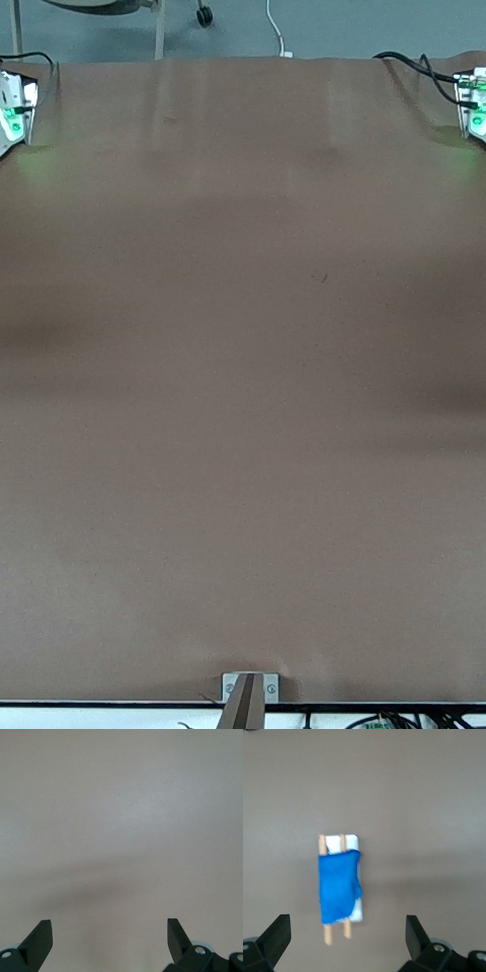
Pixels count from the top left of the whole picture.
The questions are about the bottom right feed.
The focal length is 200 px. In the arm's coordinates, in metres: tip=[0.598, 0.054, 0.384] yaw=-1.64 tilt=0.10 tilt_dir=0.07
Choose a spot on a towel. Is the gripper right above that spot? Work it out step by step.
Towel: pixel (339, 888)
Where the gripper would land: (359, 875)
Gap right in the picture: about -0.043 m
Gap up in the picture: about -0.015 m
Picture right, in the arm's axes = (cos(yaw), sin(yaw)) = (cos(-1.64), sin(-1.64)) = (-0.069, -0.998)
Picture up, in the arm's axes = (-sin(yaw), cos(yaw)) = (0.998, -0.069)
Move = gap right * picture right + gap up * picture up = -0.043 * (-0.069, -0.998) + (-0.015) * (0.998, -0.069) = (-0.012, 0.044) m
Goal = tip + move = (0.598, 0.054) + (-0.012, 0.044) = (0.586, 0.098) m
Distance to move = sqrt((-0.012)^2 + 0.044^2) = 0.046 m
Lined up (within 0.02 m)? 0.046 >= 0.02, so no
